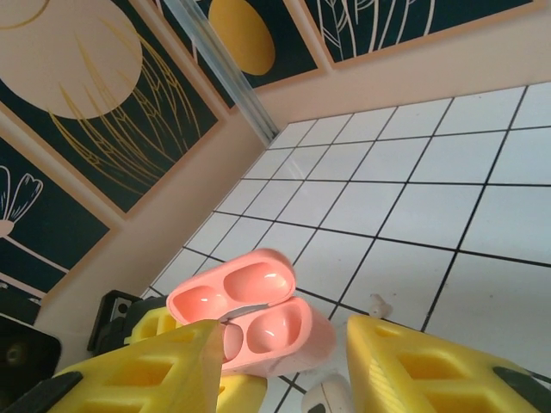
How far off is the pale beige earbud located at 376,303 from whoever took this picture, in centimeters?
36.4 centimeters
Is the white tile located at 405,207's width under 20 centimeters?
Yes
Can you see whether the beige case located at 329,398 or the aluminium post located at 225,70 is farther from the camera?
The aluminium post
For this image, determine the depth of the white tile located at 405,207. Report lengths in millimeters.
443 millimeters
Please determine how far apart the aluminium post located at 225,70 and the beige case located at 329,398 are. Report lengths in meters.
0.719 meters
